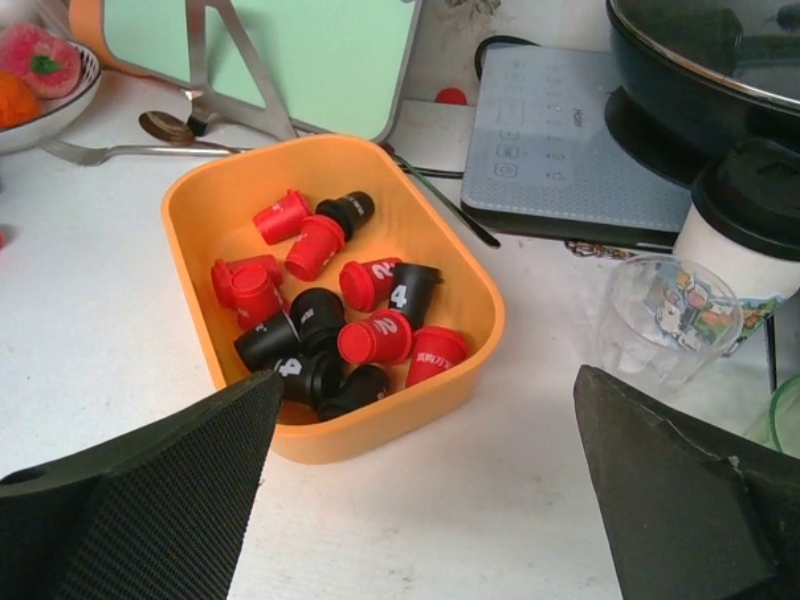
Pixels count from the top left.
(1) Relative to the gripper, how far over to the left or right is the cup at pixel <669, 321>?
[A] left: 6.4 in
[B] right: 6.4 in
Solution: [B]
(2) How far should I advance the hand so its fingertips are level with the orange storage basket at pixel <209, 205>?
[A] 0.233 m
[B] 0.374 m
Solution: [A]
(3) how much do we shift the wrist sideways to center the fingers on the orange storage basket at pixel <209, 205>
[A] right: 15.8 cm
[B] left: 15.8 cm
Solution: [B]
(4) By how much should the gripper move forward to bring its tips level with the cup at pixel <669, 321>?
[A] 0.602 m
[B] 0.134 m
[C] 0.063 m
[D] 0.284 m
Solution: [B]
